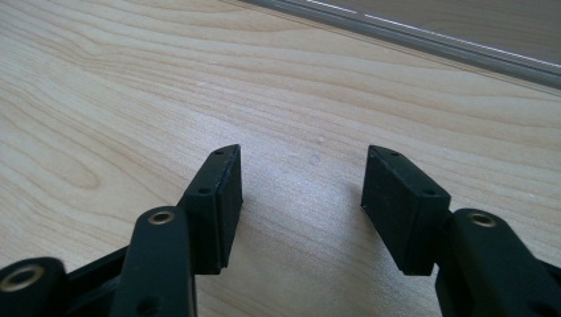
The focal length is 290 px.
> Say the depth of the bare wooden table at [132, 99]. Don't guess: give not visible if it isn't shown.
13.7 centimeters
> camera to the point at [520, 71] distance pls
14.3 centimeters
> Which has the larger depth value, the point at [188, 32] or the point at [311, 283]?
The point at [188, 32]
